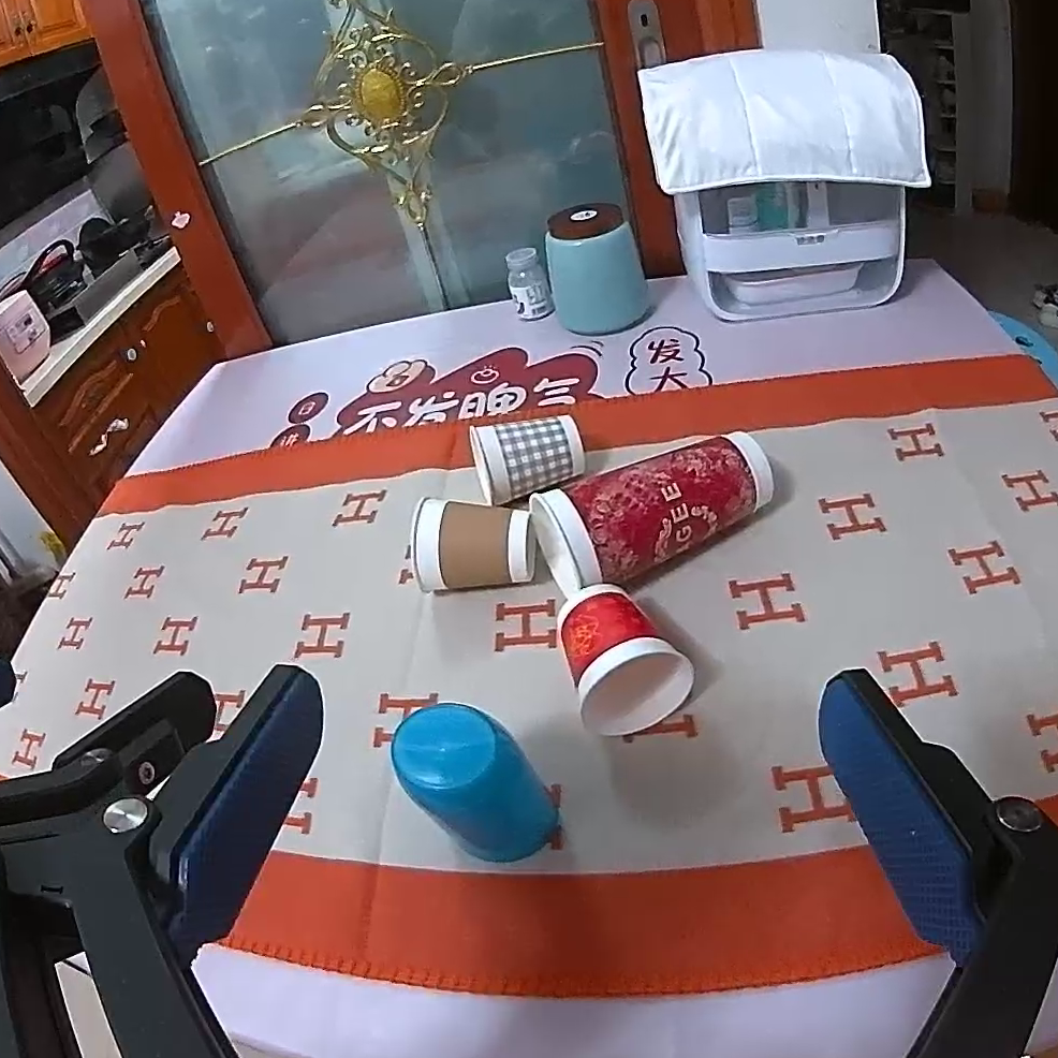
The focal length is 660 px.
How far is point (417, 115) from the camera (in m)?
0.790
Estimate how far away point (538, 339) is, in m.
0.831
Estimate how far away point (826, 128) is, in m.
0.578
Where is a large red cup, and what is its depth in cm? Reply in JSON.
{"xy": [610, 527], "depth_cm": 45.9}
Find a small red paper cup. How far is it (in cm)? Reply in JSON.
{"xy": [634, 677], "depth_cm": 40.3}
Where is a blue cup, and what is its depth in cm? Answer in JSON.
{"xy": [461, 765], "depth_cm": 31.3}
